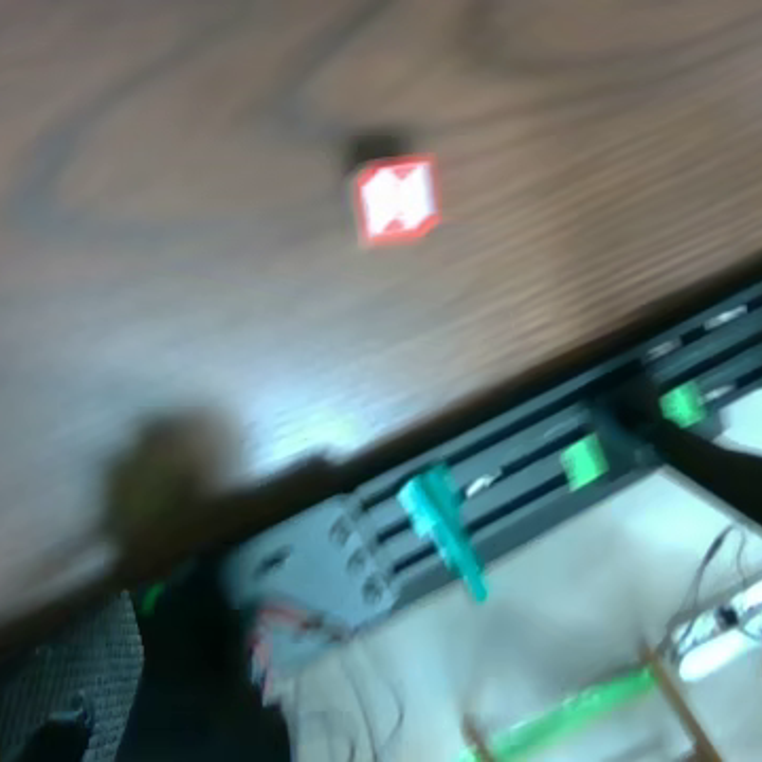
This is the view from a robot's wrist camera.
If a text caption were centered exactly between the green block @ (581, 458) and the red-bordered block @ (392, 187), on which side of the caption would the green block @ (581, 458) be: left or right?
right
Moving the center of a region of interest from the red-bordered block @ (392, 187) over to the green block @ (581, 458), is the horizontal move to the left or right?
right
